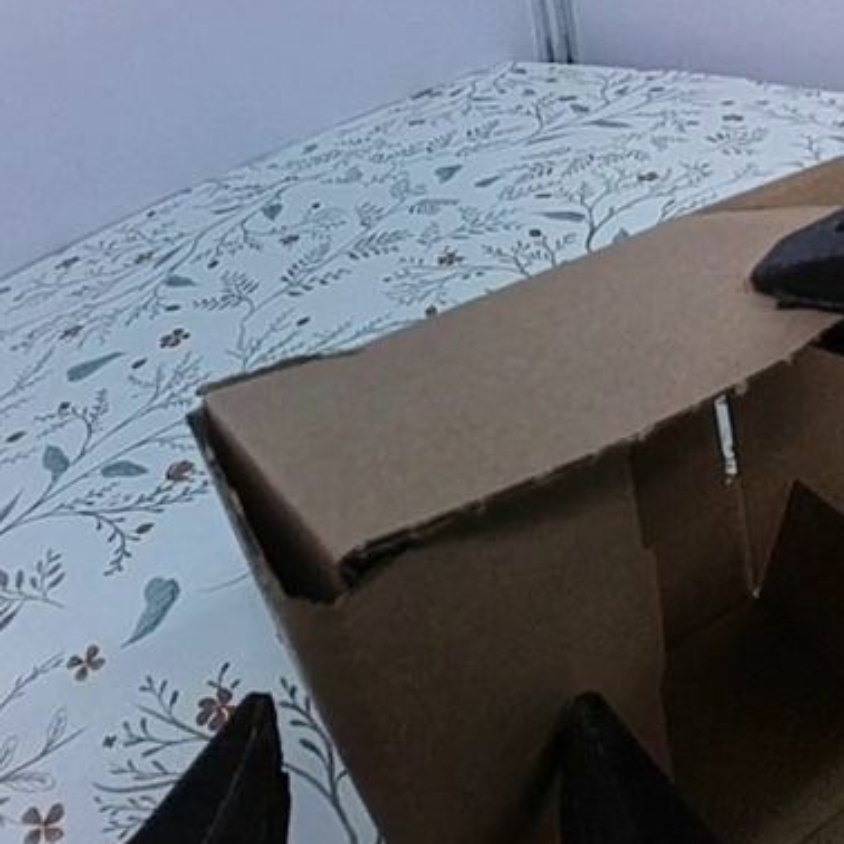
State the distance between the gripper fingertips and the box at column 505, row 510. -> 37 mm
